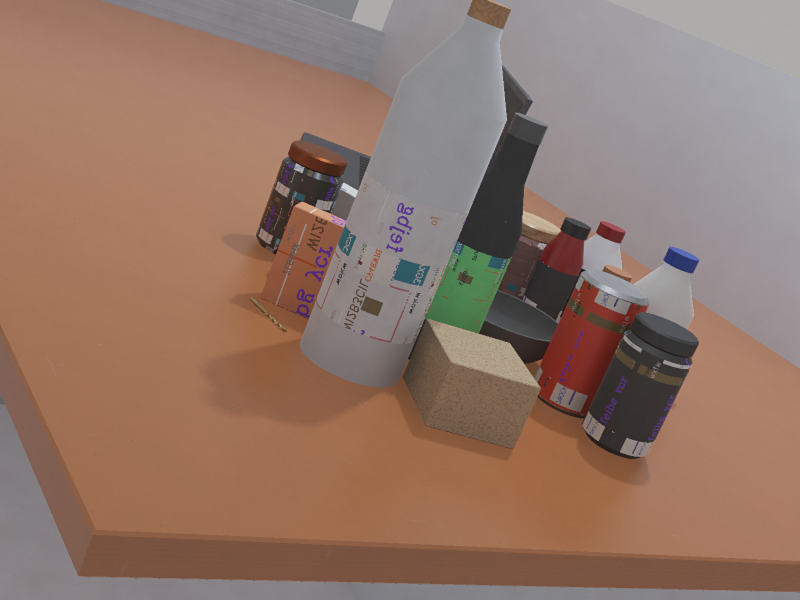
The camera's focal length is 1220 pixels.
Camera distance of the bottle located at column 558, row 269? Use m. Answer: 1.27 m
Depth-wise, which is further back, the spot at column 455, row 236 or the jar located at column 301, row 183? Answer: the jar located at column 301, row 183
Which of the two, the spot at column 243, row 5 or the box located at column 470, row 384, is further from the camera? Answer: the spot at column 243, row 5
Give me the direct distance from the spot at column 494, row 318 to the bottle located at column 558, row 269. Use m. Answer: 0.10 m
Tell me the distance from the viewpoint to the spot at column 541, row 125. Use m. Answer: 1.01 m
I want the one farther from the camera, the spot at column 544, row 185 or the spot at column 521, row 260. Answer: the spot at column 544, row 185
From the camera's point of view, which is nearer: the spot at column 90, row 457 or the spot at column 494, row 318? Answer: the spot at column 90, row 457
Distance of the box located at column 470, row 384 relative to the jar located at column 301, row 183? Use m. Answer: 0.34 m
